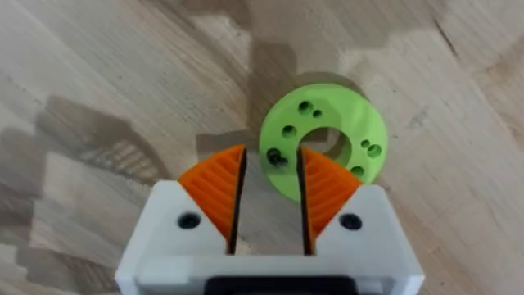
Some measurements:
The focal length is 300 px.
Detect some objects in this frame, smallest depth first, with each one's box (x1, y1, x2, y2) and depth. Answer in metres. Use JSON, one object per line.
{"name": "black screw", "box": [339, 213, 363, 230], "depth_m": 0.093}
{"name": "green plastic ring", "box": [259, 84, 387, 202], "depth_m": 0.199}
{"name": "black screw", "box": [266, 148, 288, 167], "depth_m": 0.212}

